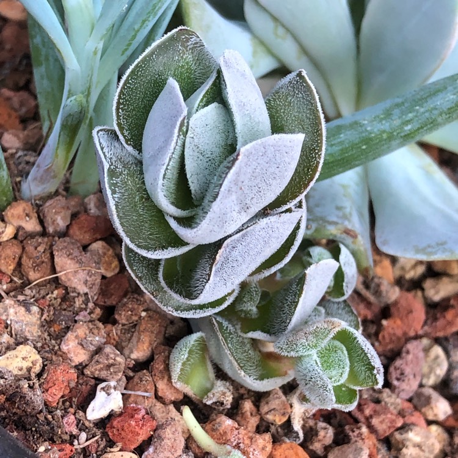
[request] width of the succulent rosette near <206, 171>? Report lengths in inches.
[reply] 2.0
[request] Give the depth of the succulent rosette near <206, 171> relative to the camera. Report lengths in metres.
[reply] 0.140
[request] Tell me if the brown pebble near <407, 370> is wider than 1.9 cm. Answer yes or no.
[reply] no
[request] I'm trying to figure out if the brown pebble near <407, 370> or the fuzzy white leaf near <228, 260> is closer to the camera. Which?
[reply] fuzzy white leaf
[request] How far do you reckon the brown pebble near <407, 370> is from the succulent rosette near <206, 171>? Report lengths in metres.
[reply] 0.088
